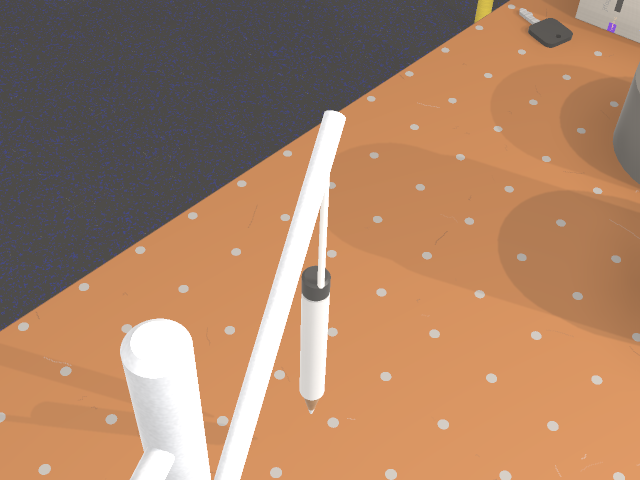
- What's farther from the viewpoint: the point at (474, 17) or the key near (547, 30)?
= point at (474, 17)
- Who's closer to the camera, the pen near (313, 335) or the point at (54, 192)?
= pen near (313, 335)
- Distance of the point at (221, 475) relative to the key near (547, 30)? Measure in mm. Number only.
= 466
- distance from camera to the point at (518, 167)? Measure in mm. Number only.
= 537
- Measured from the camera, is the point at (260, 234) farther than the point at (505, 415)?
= Yep.
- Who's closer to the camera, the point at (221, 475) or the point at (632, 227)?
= point at (221, 475)
